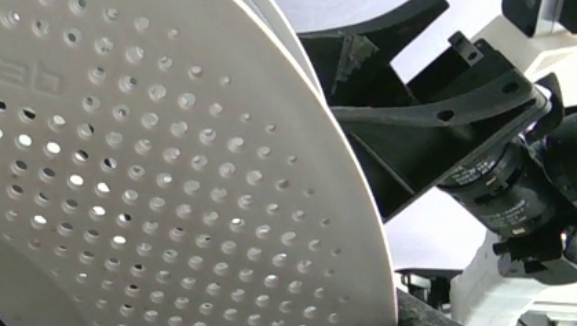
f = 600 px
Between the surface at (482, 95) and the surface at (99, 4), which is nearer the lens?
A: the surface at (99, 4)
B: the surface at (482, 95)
A: the surface at (99, 4)
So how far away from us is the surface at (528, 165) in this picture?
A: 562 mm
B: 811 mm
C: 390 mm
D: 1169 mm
C: 390 mm
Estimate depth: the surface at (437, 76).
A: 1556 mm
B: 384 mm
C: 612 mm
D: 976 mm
B: 384 mm
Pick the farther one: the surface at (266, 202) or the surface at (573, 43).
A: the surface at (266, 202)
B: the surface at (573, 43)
B: the surface at (573, 43)
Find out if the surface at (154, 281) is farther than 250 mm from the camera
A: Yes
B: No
B: No
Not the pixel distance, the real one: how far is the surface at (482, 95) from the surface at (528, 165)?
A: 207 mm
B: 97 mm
B: 97 mm
